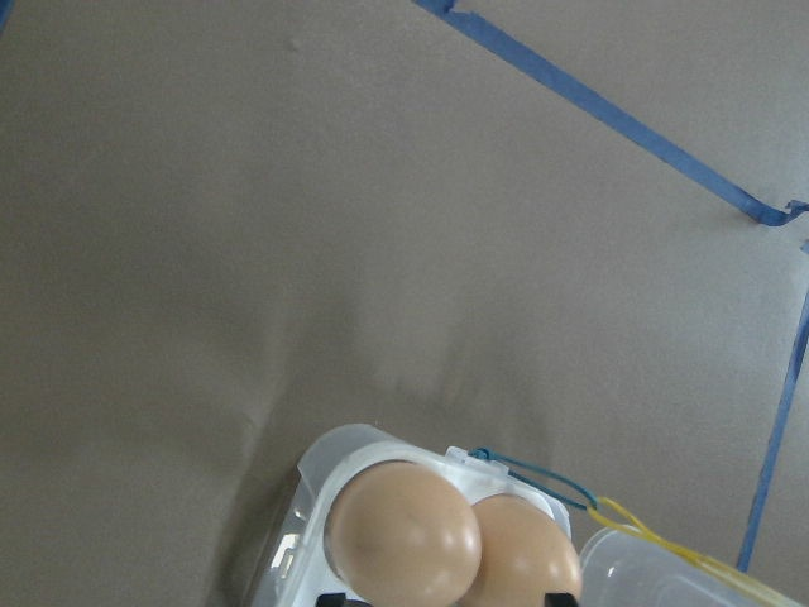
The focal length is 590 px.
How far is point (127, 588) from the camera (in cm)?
19.0
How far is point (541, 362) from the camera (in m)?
0.260
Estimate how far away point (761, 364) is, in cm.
33.1
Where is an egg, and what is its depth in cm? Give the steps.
Pixel: (402, 534)
Endpoints: (325, 534), (479, 534)
Size in the image = 479 - 325 = 154 px
True size ~ 4.8 cm
Distance from the camera = focal length * true size / size in the image = 590 * 4.8 / 154 = 18.4 cm
